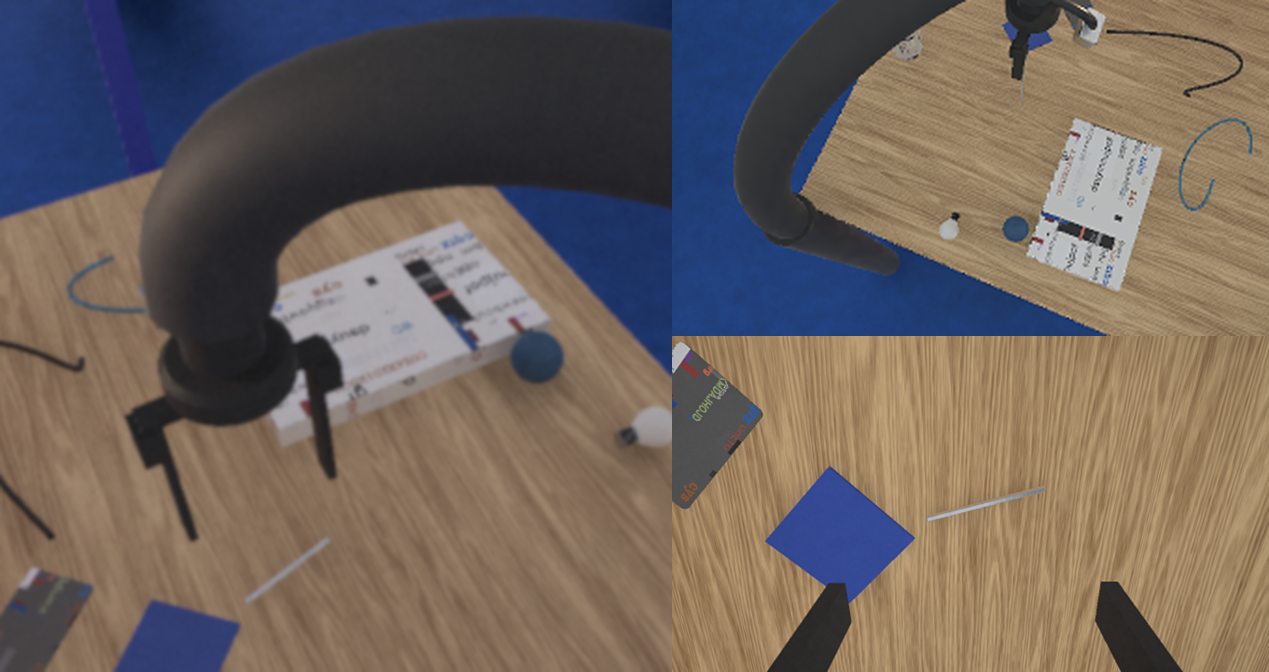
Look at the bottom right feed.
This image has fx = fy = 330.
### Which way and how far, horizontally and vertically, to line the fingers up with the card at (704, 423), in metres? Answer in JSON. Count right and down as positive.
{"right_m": -0.16, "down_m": -0.05}

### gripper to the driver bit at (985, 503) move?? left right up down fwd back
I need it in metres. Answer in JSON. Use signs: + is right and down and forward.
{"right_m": 0.01, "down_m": 0.00, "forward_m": 0.09}

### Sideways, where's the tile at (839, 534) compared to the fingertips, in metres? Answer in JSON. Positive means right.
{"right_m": -0.09}

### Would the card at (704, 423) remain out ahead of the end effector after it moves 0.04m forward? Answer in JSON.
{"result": true}

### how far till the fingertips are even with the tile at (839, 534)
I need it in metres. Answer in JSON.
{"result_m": 0.09}

